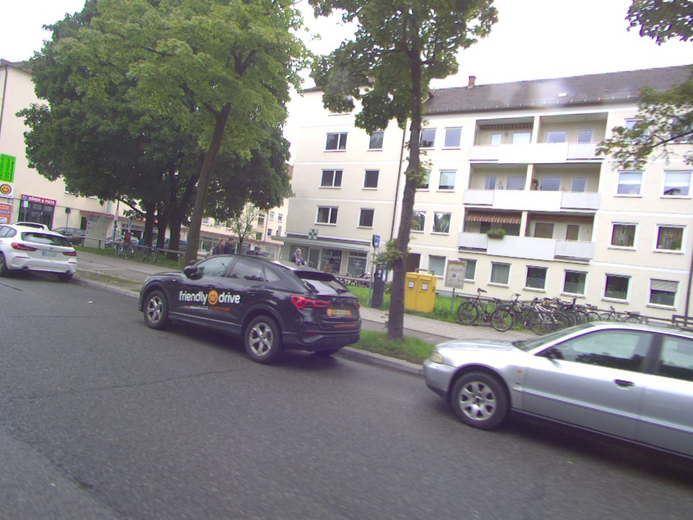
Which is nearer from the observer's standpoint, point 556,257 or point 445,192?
point 556,257

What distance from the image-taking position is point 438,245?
29.9 metres

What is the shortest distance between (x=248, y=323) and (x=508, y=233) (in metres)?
25.8

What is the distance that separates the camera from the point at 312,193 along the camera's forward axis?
3614 centimetres

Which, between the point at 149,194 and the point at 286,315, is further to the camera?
the point at 149,194

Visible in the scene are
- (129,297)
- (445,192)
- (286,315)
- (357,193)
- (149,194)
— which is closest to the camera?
(286,315)

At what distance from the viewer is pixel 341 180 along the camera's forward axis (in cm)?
3942

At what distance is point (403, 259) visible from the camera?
8506 millimetres

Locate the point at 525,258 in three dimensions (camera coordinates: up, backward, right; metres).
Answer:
(0.09, -26.74, 11.38)

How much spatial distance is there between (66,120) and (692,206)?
31.0 m

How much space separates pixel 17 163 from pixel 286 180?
103ft

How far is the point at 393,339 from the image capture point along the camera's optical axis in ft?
27.7

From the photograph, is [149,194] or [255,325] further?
[149,194]

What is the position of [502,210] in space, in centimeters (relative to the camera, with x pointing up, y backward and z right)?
(319, -2822, 1040)

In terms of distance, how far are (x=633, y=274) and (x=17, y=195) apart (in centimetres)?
5183

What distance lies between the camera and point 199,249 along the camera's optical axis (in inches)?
491

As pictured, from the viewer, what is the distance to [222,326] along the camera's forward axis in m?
6.79

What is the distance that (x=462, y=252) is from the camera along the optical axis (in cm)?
2891

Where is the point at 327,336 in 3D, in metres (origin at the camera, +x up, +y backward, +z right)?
(-1.08, -6.28, -0.28)

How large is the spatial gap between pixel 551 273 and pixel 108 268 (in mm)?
23774

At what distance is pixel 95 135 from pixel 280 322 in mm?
17061

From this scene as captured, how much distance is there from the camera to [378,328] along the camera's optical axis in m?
10.8

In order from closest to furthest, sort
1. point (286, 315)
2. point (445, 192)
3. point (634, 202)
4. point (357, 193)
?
point (286, 315) < point (634, 202) < point (445, 192) < point (357, 193)
